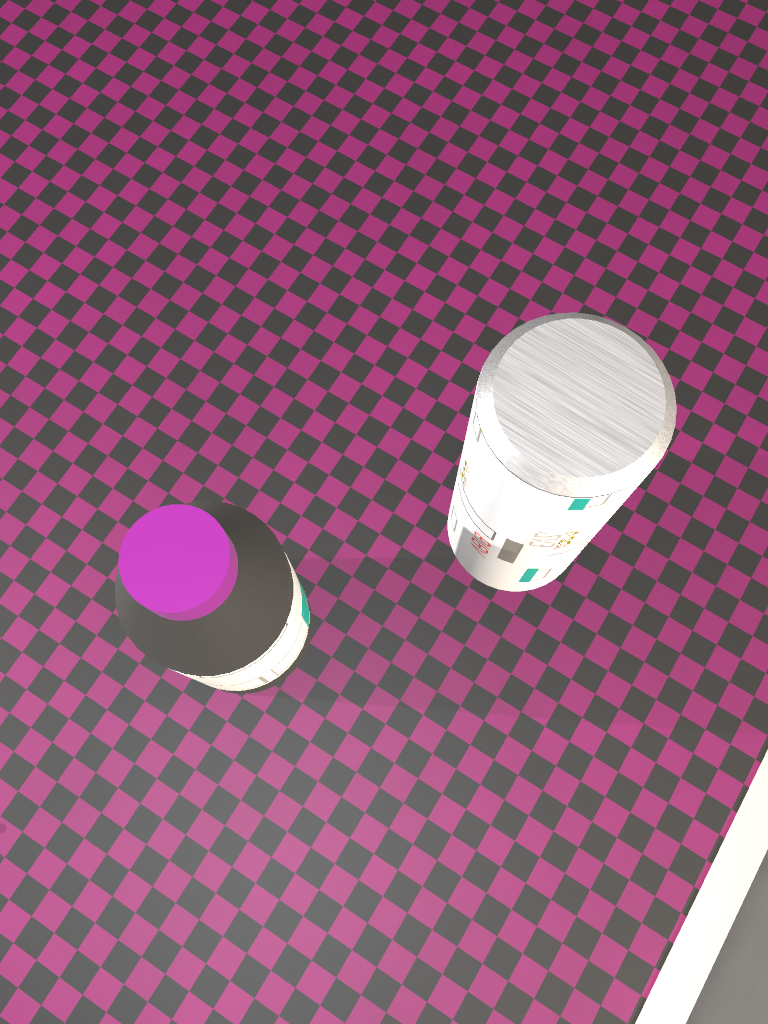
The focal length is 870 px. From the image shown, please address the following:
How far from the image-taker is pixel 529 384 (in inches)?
8.97

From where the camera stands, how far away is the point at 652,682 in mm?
338

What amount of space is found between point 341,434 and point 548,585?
0.349 feet

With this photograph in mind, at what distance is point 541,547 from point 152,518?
11.9cm

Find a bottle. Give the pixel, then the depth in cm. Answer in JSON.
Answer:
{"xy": [212, 596], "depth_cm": 23.1}

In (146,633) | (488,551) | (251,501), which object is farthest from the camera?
(251,501)

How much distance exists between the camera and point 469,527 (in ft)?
0.98

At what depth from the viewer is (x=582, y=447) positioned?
223 millimetres

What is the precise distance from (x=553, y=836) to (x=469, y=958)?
0.05m

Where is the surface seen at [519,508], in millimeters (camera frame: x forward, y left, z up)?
(245, -38, 1)

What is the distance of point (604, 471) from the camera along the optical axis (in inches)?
8.70

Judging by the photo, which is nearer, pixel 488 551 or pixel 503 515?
pixel 503 515

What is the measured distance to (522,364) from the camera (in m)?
0.23

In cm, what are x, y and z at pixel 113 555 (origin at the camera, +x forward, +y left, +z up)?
(35.4, 11.0, -1.8)

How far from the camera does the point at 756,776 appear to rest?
42.12 inches

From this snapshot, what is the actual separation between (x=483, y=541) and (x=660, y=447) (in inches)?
3.31

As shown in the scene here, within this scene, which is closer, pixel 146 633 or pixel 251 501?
pixel 146 633

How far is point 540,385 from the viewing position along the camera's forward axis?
8.97 inches
